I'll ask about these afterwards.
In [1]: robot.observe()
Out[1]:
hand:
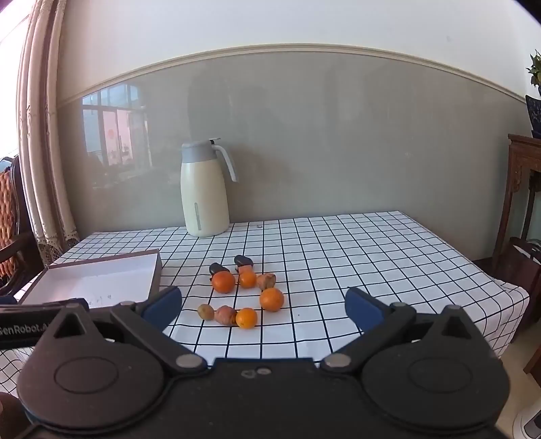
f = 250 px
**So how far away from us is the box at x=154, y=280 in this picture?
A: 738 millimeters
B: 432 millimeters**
B

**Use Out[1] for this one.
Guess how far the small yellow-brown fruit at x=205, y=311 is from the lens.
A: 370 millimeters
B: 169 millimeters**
A

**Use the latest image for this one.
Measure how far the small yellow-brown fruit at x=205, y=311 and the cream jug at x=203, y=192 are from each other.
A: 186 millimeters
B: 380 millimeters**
B

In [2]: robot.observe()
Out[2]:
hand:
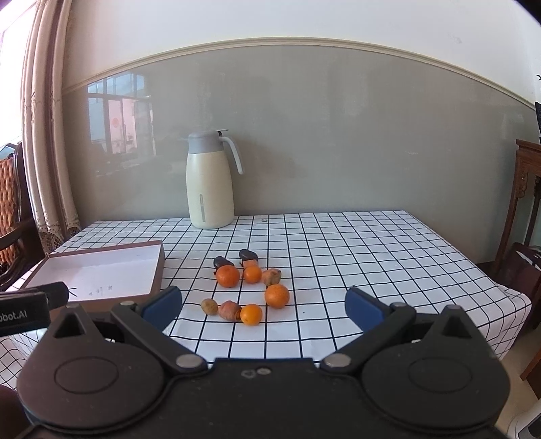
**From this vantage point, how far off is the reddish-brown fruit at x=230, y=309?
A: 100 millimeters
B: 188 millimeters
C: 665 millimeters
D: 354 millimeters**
D

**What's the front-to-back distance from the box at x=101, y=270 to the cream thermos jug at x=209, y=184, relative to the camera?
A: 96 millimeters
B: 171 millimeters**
B

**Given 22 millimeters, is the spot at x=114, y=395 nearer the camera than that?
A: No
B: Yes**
A

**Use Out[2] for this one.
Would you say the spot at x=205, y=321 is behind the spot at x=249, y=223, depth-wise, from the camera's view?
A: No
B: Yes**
A

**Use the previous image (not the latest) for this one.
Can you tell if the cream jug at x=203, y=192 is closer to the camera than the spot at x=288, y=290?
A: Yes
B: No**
B

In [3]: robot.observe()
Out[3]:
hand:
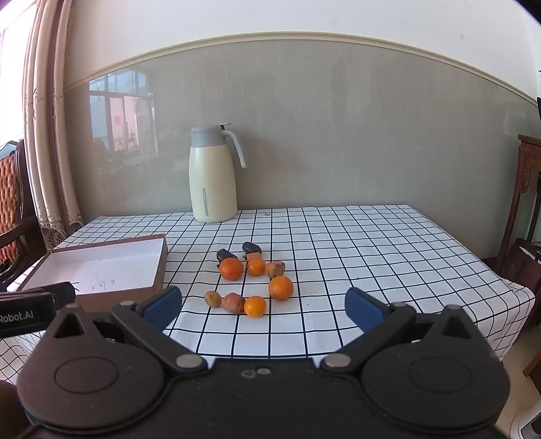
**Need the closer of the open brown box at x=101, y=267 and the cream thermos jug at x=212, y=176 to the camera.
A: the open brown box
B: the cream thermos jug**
A

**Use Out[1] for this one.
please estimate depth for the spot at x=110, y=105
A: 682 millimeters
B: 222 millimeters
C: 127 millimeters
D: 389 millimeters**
A

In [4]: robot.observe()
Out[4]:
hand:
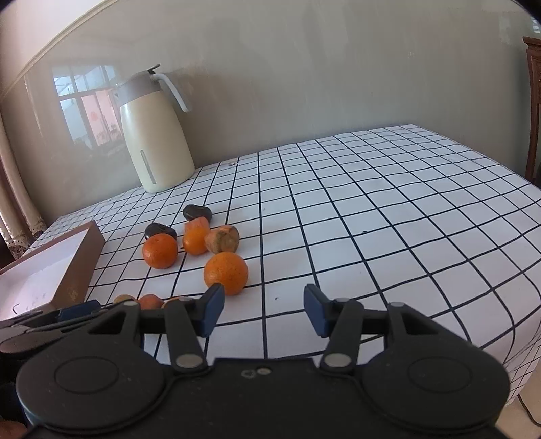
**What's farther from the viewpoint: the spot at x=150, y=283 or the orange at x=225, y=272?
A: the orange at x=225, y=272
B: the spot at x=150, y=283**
B

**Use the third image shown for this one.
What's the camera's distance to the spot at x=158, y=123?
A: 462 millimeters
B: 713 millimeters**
B

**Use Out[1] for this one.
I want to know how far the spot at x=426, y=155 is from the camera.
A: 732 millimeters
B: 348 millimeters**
A

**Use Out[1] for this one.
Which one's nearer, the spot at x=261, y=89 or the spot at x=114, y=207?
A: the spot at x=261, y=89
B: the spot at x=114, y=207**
A

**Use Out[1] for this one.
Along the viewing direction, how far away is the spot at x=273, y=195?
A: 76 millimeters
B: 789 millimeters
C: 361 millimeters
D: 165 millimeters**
B

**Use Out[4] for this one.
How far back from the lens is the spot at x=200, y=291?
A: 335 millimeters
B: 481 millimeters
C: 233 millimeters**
C

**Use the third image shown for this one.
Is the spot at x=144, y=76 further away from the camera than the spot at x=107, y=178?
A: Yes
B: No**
B

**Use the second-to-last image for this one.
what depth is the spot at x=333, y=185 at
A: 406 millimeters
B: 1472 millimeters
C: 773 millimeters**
C

